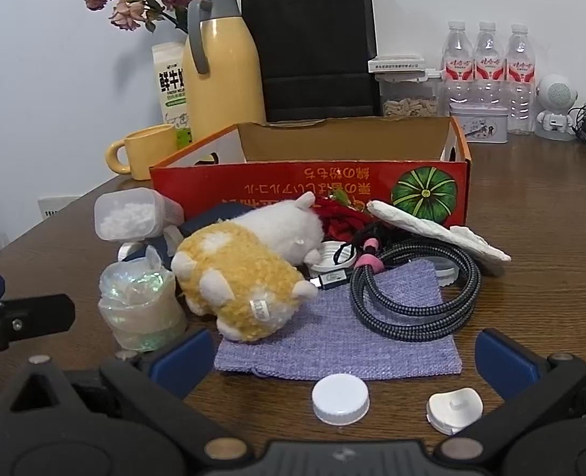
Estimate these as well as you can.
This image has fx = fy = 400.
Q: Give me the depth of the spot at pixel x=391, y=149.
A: Measured from the camera, the spot at pixel x=391, y=149 is 54.4 cm away.
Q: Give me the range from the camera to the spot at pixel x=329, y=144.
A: The spot at pixel x=329, y=144 sits 56.9 cm from the camera.
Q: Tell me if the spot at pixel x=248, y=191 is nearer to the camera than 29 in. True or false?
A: true
